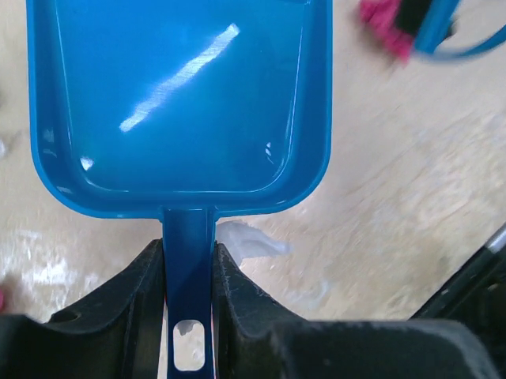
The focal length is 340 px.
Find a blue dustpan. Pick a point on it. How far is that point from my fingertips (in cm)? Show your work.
Where the fingertips would meet: at (188, 248), depth ≈ 14.8 cm
Blue dustpan: at (181, 86), depth ≈ 14.7 cm
Ahead = object depth − fingertip depth = 14.7 − 14.8 = -0.1 cm
Right of the fingertips ≈ -0.3 cm
Down from the fingertips ≈ -7.0 cm
Total distance = √(ahead² + right² + down²) = √((-0.1)² + (-0.3)² + (-7.0)²) = 7.0 cm
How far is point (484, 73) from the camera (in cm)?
31.4
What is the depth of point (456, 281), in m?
0.308
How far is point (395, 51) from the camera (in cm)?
29.7
